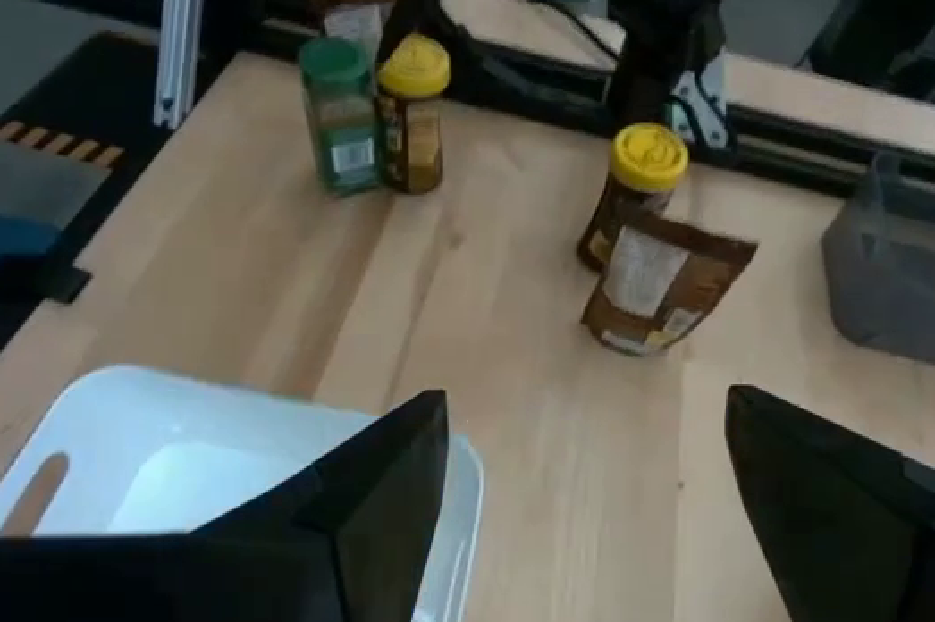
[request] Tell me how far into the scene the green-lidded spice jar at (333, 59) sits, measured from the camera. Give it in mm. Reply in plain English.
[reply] Roughly 360mm.
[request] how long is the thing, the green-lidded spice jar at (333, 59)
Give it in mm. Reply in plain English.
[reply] I make the green-lidded spice jar at (333, 59) about 107mm.
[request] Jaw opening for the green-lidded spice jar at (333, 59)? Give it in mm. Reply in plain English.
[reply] It's about 43mm across.
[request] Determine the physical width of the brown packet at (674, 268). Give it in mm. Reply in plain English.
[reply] That'd be about 71mm.
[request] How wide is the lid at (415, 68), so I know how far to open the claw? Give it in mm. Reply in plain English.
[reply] roughly 38mm
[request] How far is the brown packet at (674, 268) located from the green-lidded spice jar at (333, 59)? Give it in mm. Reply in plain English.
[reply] roughly 247mm
